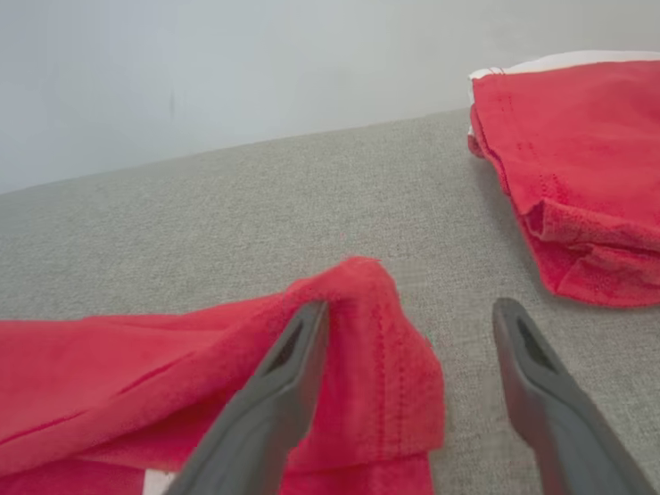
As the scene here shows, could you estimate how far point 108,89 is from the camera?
1.739 feet

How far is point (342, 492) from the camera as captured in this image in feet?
0.397

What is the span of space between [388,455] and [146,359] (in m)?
0.088

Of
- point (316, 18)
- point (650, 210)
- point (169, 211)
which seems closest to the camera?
point (650, 210)

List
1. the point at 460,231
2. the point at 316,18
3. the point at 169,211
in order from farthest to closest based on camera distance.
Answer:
1. the point at 316,18
2. the point at 169,211
3. the point at 460,231

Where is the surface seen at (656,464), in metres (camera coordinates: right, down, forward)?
(0.096, 0.064, 0.106)

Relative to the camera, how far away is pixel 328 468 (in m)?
0.126

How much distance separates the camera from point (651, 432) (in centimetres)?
11.3

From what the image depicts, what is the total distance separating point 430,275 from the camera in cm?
19.2

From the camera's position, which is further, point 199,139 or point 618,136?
point 199,139

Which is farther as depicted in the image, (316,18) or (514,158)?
(316,18)

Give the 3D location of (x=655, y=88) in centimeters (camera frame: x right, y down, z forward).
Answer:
(16.3, -8.3, 20.1)

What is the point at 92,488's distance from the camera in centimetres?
14.6

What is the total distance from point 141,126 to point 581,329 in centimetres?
52.3

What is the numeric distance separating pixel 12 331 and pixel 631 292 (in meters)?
0.233

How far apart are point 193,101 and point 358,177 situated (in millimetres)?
313

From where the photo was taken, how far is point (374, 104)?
0.506 m

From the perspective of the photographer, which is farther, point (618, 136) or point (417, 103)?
point (417, 103)

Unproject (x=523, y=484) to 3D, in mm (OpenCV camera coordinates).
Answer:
(56, 70, 114)

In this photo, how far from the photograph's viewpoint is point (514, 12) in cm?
43.8

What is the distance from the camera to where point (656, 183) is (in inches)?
5.78

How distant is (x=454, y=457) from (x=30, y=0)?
1.842 ft

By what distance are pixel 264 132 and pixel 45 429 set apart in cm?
43.3
